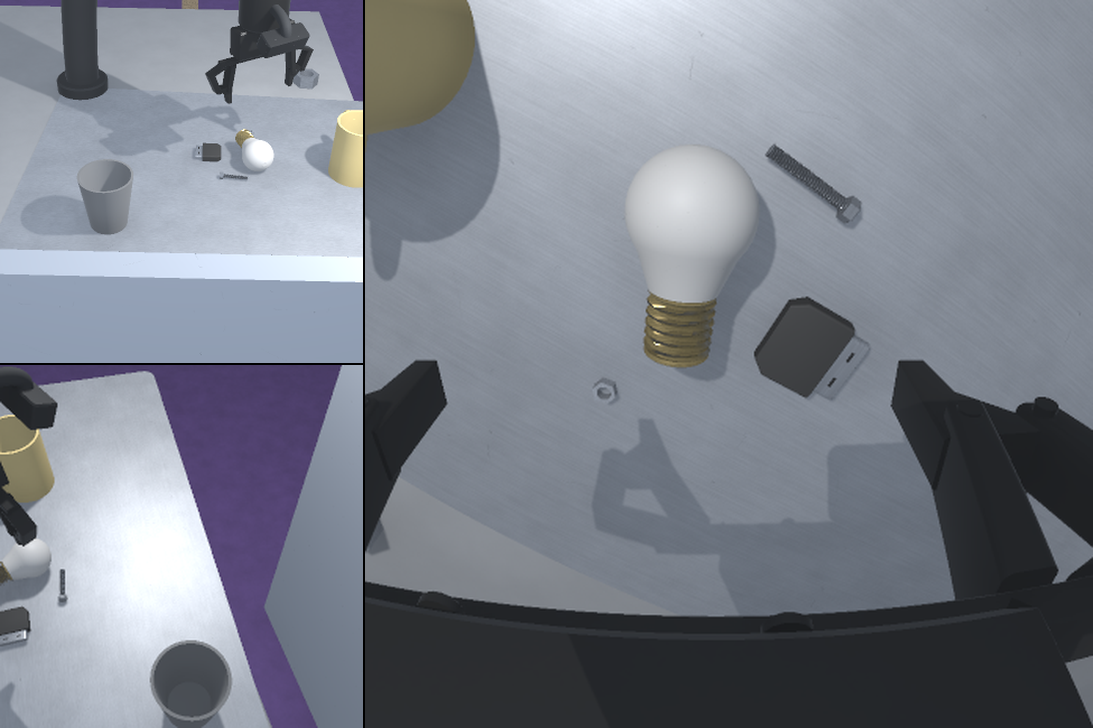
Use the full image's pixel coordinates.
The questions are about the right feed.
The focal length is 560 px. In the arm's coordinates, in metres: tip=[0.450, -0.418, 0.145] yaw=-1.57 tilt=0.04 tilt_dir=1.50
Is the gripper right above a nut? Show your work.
Nut: pixel (600, 394)
Going straight down, the gripper lands at: (690, 263)
Gap right in the picture ≈ -0.044 m
Gap up in the picture ≈ -0.074 m
Picture right, in the arm's axes = (cos(yaw), sin(yaw)) = (cos(-1.57), sin(-1.57)) = (0.001, -1.000)
Picture up, in the arm's axes = (-sin(yaw), cos(yaw)) = (1.000, 0.001)
Move = gap right × picture right + gap up × picture up = -0.044 × (0.001, -1.000) + (-0.074) × (1.000, 0.001) = (-0.074, 0.044) m
New position = tip + move = (0.450, -0.418) + (-0.074, 0.044) = (0.376, -0.374) m
Length of the move = √((-0.074)² + 0.044²) = 0.086 m
Lined up (within 0.02 m)? 0.086 ≥ 0.02, so no
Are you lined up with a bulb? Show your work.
Bulb: pixel (688, 244)
Going straight down, the gripper lands at: (690, 263)
Gap right in the picture ≈ 0.001 m
Gap up in the picture ≈ 0.007 m
Picture right, in the arm's axes = (cos(yaw), sin(yaw)) = (cos(-1.57), sin(-1.57)) = (0.001, -1.000)
Picture up, in the arm's axes = (-sin(yaw), cos(yaw)) = (1.000, 0.001)
Move = gap right × picture right + gap up × picture up = 0.001 × (0.001, -1.000) + 0.007 × (1.000, 0.001) = (0.007, -0.001) m
New position = tip + move = (0.450, -0.418) + (0.007, -0.001) = (0.457, -0.419) m
Length of the move = √(0.007² + (-0.001)²) = 0.007 m
Lined up (within 0.02 m)? 0.007 < 0.02, so yes
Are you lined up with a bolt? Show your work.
Bolt: pixel (815, 183)
Going straight down, the gripper lands at: (690, 263)
Gap right in the picture ≈ 0.045 m
Gap up in the picture ≈ 0.021 m
Picture right, in the arm's axes = (cos(yaw), sin(yaw)) = (cos(-1.57), sin(-1.57)) = (0.001, -1.000)
Picture up, in the arm's axes = (-sin(yaw), cos(yaw)) = (1.000, 0.001)
Move = gap right × picture right + gap up × picture up = 0.045 × (0.001, -1.000) + 0.021 × (1.000, 0.001) = (0.021, -0.045) m
New position = tip + move = (0.450, -0.418) + (0.021, -0.045) = (0.471, -0.463) m
Length of the move = √(0.021² + (-0.045)²) = 0.050 m
Lined up (within 0.02 m)? 0.050 ≥ 0.02, so no
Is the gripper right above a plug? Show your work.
Plug: pixel (809, 349)
Going straight down, the gripper lands at: (690, 263)
Gap right in the picture ≈ 0.046 m
Gap up in the picture ≈ -0.046 m
Picture right, in the arm's axes = (cos(yaw), sin(yaw)) = (cos(-1.57), sin(-1.57)) = (0.001, -1.000)
Picture up, in the arm's axes = (-sin(yaw), cos(yaw)) = (1.000, 0.001)
Move = gap right × picture right + gap up × picture up = 0.046 × (0.001, -1.000) + (-0.046) × (1.000, 0.001) = (-0.046, -0.046) m
New position = tip + move = (0.450, -0.418) + (-0.046, -0.046) = (0.404, -0.464) m
Length of the move = √((-0.046)² + (-0.046)²) = 0.065 m
Lined up (within 0.02 m)? 0.065 ≥ 0.02, so no
